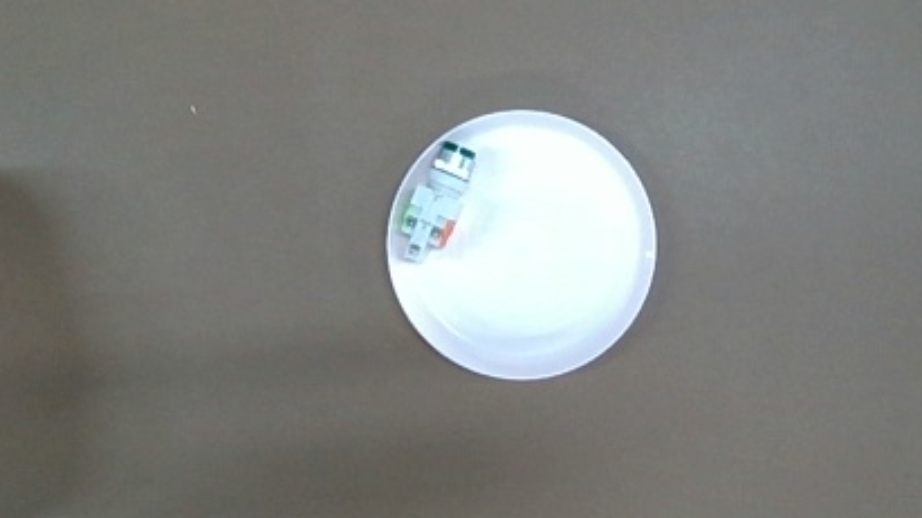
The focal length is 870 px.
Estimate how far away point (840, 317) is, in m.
0.610
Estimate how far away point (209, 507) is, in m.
0.634
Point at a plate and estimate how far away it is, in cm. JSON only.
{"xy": [539, 283], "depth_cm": 61.1}
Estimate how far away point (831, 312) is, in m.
0.610
